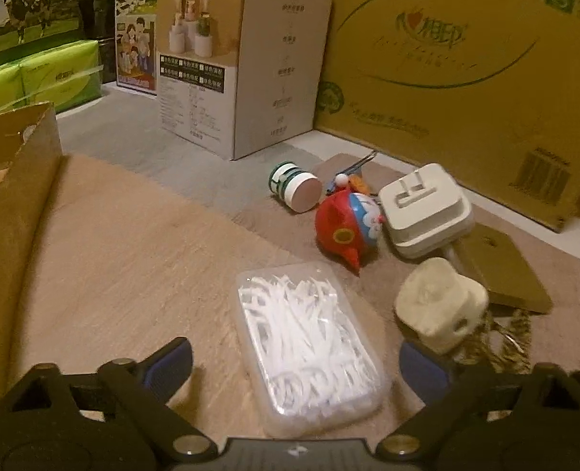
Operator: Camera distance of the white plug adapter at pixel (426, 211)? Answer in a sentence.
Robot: The distance from the camera to the white plug adapter at pixel (426, 211) comes out to 231 mm.
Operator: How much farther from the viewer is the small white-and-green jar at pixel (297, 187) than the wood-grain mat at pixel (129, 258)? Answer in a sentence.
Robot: Taking the wood-grain mat at pixel (129, 258) as the reference, the small white-and-green jar at pixel (297, 187) is farther away by 44 mm.
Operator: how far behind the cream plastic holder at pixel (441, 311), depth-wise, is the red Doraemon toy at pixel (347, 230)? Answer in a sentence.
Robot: The depth of the red Doraemon toy at pixel (347, 230) minus the depth of the cream plastic holder at pixel (441, 311) comes out to 49 mm.
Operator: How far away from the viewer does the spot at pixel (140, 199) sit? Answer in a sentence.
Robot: Looking through the camera, the spot at pixel (140, 199) is about 271 mm away.
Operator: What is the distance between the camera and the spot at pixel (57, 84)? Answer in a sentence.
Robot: The spot at pixel (57, 84) has a depth from the camera of 391 mm.
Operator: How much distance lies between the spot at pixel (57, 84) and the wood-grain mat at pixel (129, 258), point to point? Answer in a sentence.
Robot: From the spot at pixel (57, 84) to the wood-grain mat at pixel (129, 258) it is 363 mm.
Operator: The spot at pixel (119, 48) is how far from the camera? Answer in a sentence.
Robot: From the viewpoint of this photo, the spot at pixel (119, 48) is 469 mm away.
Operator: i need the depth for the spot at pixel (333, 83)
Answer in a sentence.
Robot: As far as I can tell, the spot at pixel (333, 83) is 379 mm from the camera.
